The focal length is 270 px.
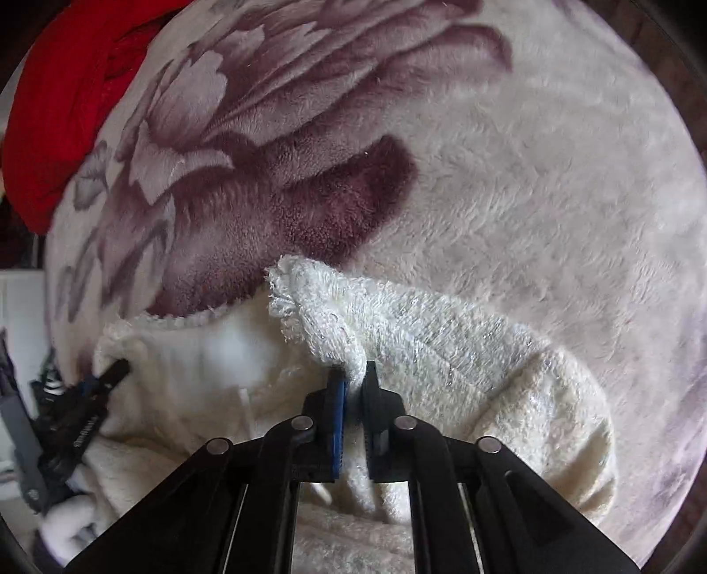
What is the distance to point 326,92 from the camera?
13.2cm

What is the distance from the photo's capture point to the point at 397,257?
123 mm

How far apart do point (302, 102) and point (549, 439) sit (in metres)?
0.238

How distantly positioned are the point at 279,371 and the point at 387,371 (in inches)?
2.15

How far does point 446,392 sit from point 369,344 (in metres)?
0.041

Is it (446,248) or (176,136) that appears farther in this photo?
(176,136)

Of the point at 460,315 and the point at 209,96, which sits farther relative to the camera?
the point at 209,96

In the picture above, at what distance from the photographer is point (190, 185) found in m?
0.166

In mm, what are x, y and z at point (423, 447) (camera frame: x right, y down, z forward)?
(20, 40, 66)

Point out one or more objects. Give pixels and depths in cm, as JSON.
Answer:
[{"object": "floral blanket", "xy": [508, 177], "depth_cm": 10.5}]

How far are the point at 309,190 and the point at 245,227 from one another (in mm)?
45

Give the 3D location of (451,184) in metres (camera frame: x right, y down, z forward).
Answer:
(0.048, -0.055, 0.114)

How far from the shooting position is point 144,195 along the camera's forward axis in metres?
0.187

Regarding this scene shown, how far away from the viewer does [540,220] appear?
0.334 feet

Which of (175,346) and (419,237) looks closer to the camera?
(419,237)

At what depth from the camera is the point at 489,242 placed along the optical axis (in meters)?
0.110

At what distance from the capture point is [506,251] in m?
0.108

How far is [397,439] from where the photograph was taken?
72 millimetres
